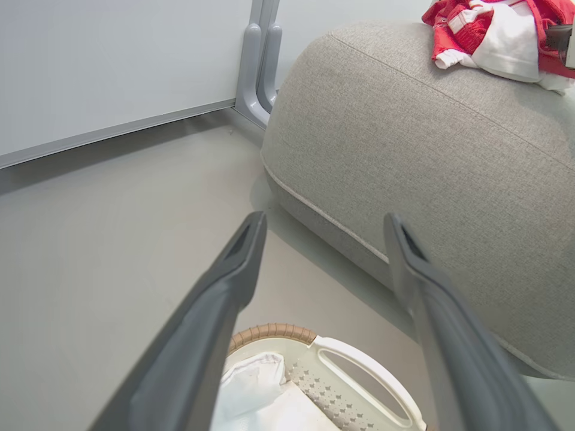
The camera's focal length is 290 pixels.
Let me know the depth of the spot at (188, 176). Measure in centimetres.
~57.0 cm

Let me know the depth of the spot at (202, 28). Measure in centimetres.
~49.6 cm

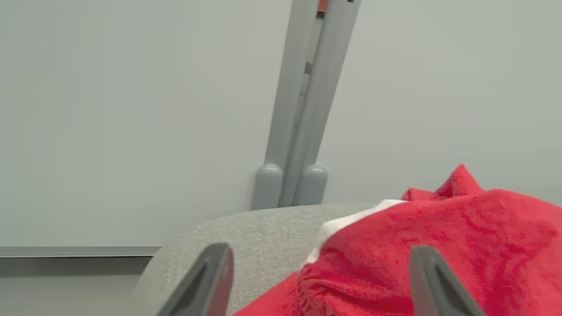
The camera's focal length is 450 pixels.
Let me know the depth of the spot at (378, 297). Measure in centimetres.
~19.8 cm

Let me know the depth of the spot at (183, 140). Measure in centimetres.
~60.4 cm

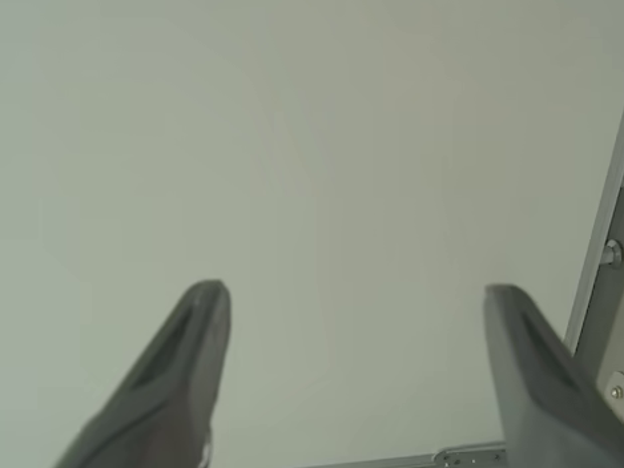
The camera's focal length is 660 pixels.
Let me know the depth of the spot at (252, 91). Measure in centimetres.
~62.2 cm

Let me know the depth of the spot at (68, 33). Measure in centimetres.
~57.6 cm

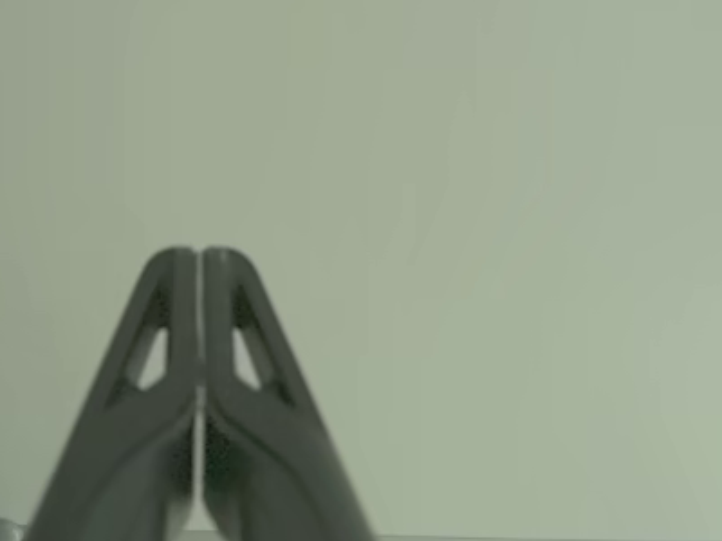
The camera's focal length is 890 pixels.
Let me know the depth of the spot at (363, 437). Measure in centimetres.
~81.5 cm

Let me know the depth of the spot at (713, 42). Measure in centimetres.
~60.0 cm

